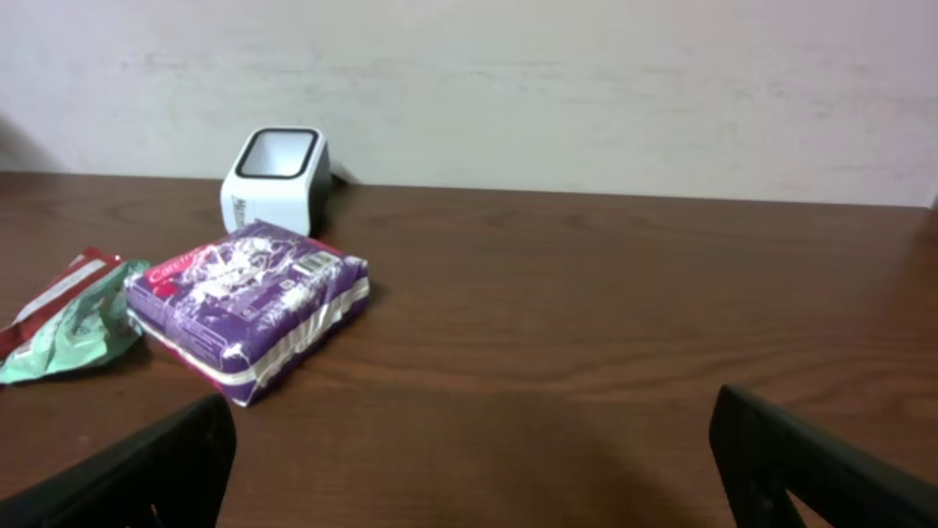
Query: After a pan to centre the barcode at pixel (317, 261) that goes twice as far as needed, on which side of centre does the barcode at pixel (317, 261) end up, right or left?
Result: right
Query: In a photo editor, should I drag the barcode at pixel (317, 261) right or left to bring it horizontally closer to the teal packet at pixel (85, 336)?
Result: left
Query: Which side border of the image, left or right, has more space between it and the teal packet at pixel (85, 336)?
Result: right
